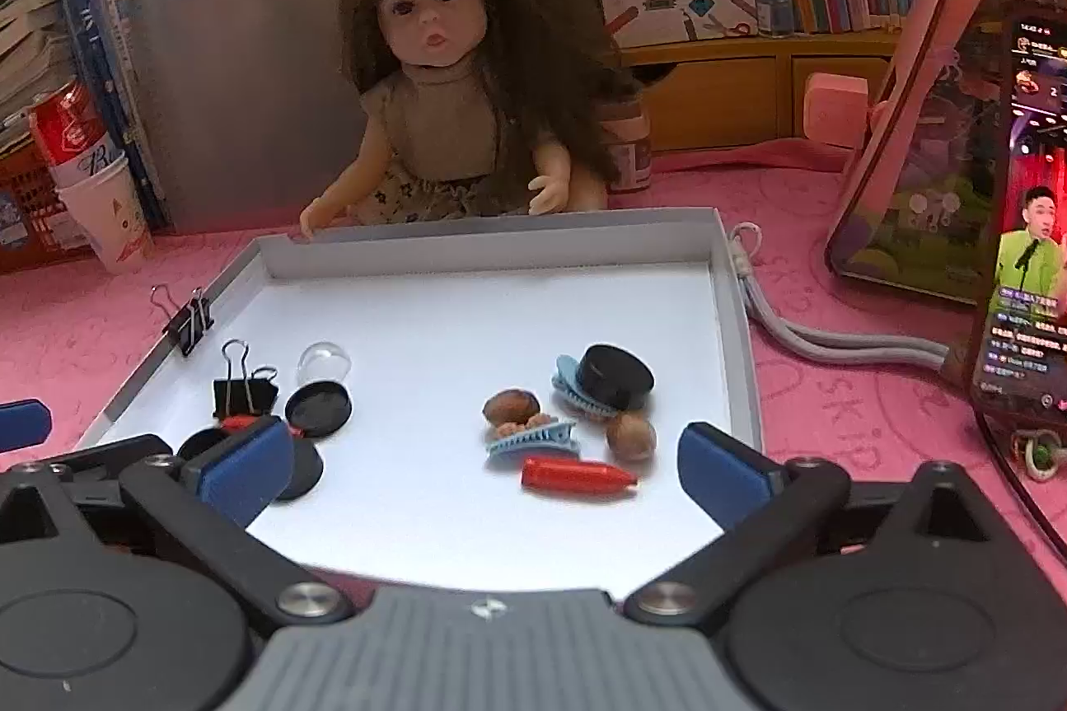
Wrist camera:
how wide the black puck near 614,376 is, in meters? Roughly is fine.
About 0.03 m.
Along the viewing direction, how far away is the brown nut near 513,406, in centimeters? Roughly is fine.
Looks like 26 cm.
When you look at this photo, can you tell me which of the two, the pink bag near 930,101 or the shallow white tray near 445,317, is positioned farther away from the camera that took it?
Farther: the shallow white tray
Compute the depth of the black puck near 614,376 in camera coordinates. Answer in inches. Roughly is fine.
Approximately 10 in.
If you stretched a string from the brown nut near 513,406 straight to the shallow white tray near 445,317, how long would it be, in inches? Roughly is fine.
~4 in
